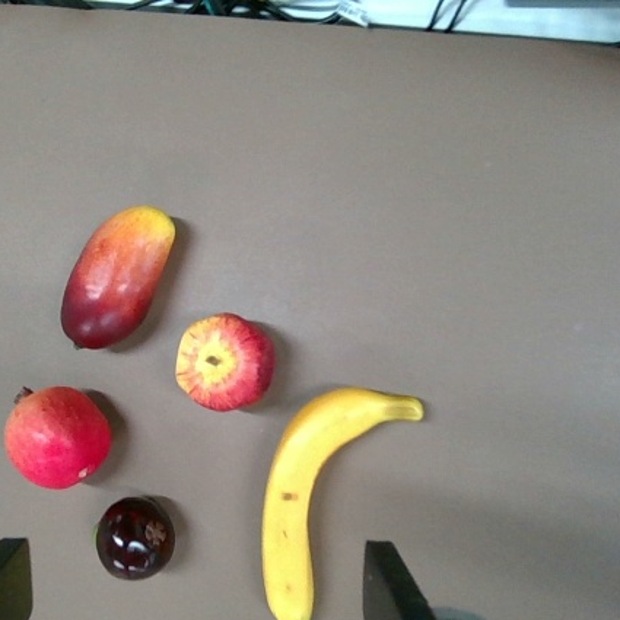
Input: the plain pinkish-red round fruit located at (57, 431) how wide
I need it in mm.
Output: 77 mm.
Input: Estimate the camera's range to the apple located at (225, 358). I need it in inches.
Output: 15.1 in.
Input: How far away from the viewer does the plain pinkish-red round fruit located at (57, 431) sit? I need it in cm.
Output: 41.4 cm.
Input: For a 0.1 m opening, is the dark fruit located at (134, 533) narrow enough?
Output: Yep.
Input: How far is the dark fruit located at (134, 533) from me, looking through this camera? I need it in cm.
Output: 41.5 cm.
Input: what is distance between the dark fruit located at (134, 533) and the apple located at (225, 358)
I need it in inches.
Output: 5.9 in.
